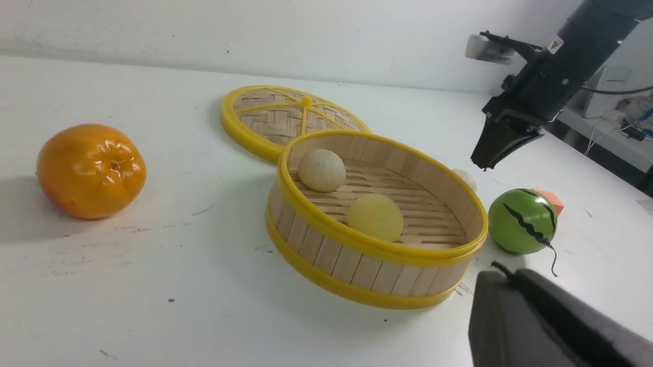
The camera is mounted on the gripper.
Q1. Tell me which of the spot at pixel (451, 124) and the spot at pixel (276, 256) sits nearer to the lens.
A1. the spot at pixel (276, 256)

Q2. Estimate the camera's range to the spot at pixel (570, 116).
A2. 132.6 cm

Q3. How far off is the spot at pixel (24, 315) from whoever took this picture?
A3. 31.0 cm

